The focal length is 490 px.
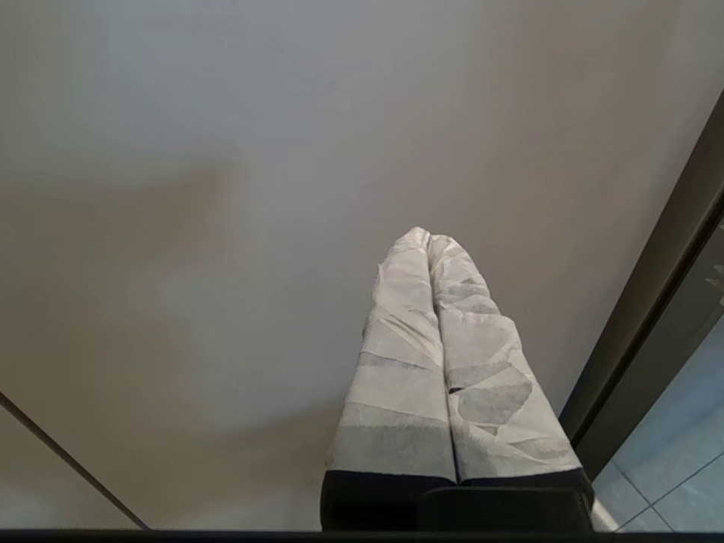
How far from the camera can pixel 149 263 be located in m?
0.23

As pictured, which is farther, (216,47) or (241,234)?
(241,234)

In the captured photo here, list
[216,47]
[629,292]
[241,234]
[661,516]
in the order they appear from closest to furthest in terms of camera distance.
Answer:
[216,47] < [241,234] < [629,292] < [661,516]

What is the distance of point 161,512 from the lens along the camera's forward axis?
390 mm

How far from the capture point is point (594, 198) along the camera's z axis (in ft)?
1.25

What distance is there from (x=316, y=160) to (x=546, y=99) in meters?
0.15

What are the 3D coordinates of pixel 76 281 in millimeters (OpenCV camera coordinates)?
(-128, 5, 225)

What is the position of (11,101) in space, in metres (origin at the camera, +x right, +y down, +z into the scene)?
(-0.118, -0.057, 0.169)

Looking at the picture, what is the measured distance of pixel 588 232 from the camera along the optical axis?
0.41 meters

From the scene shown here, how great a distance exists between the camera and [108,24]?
0.17 metres

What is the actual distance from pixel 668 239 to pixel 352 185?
413 mm

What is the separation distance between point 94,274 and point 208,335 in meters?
0.08

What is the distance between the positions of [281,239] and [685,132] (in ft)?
1.14

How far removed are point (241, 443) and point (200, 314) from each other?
0.15 m

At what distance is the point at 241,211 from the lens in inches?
9.40

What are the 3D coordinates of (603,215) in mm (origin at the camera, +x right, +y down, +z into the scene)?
(206, -48, 407)

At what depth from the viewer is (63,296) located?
226 millimetres

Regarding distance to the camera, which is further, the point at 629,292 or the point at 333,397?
the point at 629,292

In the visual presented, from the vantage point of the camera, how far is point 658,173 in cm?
40.8

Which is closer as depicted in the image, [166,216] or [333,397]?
[166,216]

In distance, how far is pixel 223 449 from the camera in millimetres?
371

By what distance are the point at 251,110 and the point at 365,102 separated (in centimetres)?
5.4

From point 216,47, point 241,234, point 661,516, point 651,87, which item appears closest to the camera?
point 216,47
